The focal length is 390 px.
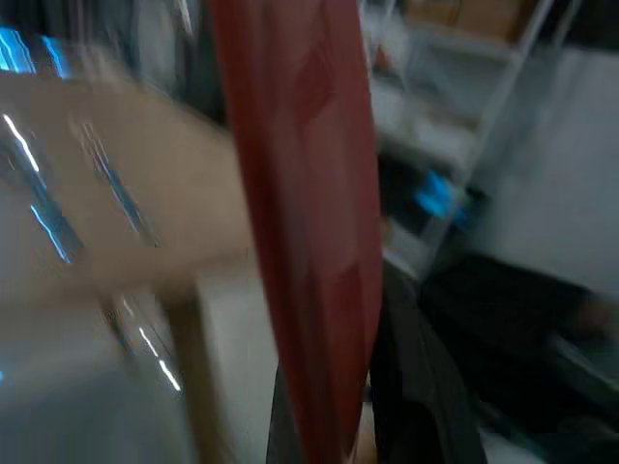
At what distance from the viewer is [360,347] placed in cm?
7.0

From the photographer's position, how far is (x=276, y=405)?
0.07 metres

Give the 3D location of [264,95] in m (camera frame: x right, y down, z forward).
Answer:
(-0.007, -0.022, 0.063)

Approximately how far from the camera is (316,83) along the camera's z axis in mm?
67

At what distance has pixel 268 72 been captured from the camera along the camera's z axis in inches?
2.44

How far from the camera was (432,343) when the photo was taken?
73mm

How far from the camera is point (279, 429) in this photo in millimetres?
66

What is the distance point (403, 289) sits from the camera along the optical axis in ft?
0.27

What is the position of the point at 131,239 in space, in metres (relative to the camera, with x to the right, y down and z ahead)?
(-0.151, 0.004, 0.332)

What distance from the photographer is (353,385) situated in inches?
2.76

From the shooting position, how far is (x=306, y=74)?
6.5cm

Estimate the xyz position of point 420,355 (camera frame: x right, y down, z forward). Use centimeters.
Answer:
(1.9, 2.1, 7.0)
